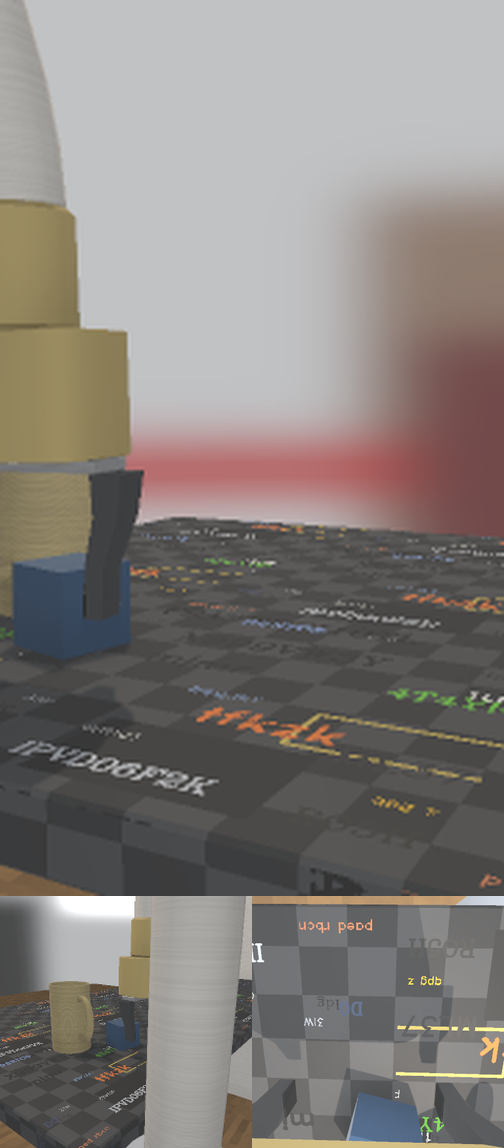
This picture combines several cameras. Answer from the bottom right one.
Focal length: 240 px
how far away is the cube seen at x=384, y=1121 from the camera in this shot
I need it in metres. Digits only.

0.148

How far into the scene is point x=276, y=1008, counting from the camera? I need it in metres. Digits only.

0.157

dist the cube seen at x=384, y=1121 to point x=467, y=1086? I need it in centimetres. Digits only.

6.5

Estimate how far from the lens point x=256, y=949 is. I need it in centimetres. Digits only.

14.7

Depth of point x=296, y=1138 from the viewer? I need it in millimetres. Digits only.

184

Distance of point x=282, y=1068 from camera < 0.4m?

yes

